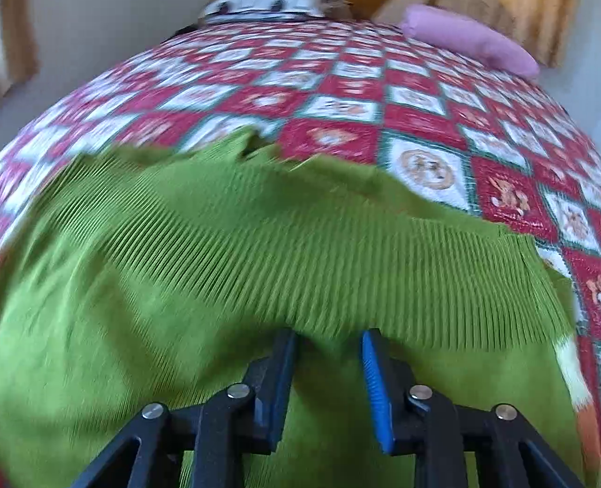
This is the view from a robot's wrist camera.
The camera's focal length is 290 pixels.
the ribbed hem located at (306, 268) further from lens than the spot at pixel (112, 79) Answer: Nope.
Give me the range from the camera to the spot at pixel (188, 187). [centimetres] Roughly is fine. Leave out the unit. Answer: 16
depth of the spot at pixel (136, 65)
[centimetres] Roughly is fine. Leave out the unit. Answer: 57
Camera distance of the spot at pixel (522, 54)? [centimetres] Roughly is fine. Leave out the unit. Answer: 64
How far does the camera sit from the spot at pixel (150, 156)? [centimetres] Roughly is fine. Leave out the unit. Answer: 21
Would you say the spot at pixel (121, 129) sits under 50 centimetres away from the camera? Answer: Yep.
